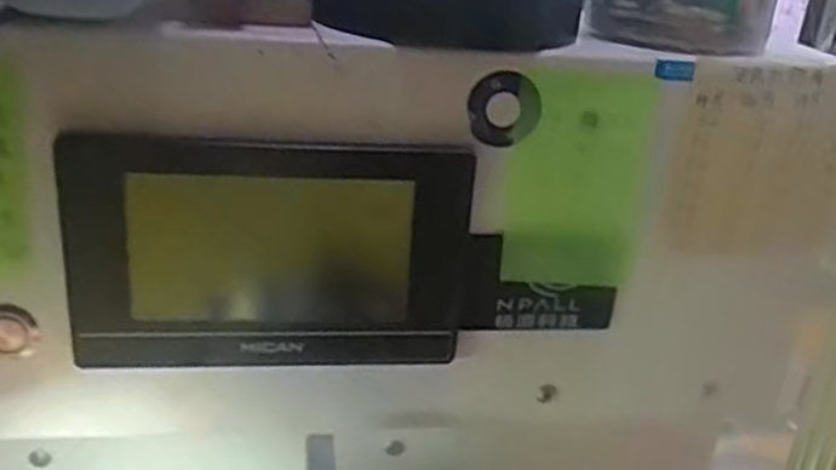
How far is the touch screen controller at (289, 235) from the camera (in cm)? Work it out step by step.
Opposite edges: (63, 248), (468, 248)
Physical span ≈ 14.0 cm
Span in the image = 468 − 63 = 405 px
Focal length ≈ 850 px
Distance = focal length × physical span ÷ span in the image = 850 × 14.0 ÷ 405 = 29.4 cm
